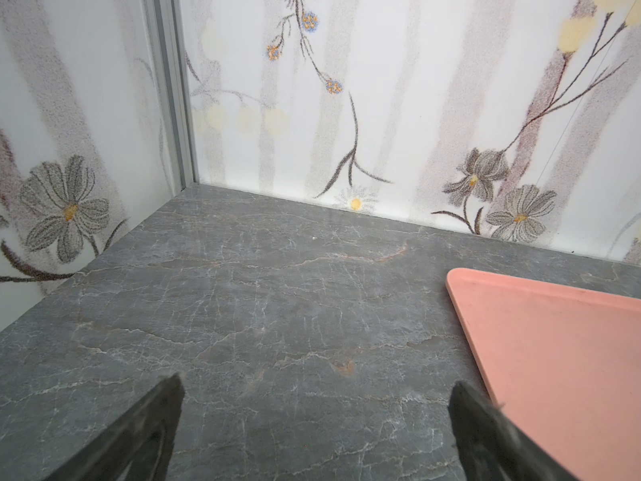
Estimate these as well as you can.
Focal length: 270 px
Q1. Tell me whether the salmon-pink rectangular tray seen at column 582, row 356 sits left of the fingers.
[A] Yes [B] No
A1. [B]

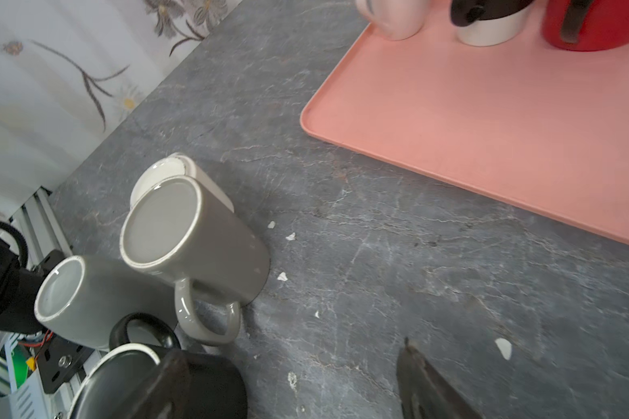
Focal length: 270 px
Q2. Tell me whether the base-up gray mug seen at column 187, row 242 sits left of the fingers.
[A] Yes [B] No
A2. [A]

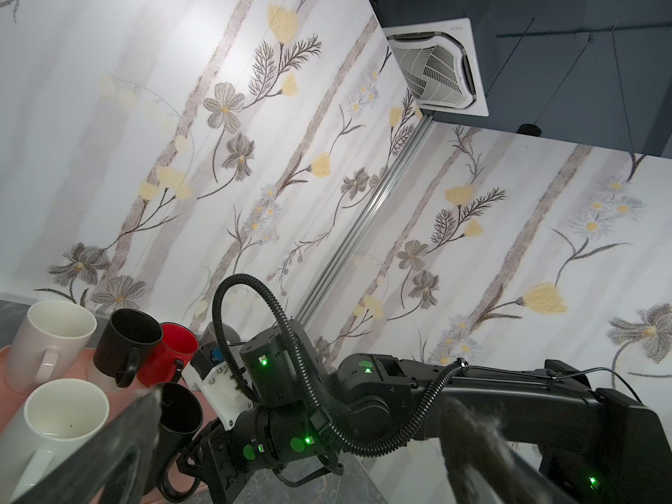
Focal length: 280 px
Q3. Tell me whether the handle seen at column 42, row 457 sits left of the fingers.
[A] No [B] Yes
A3. [B]

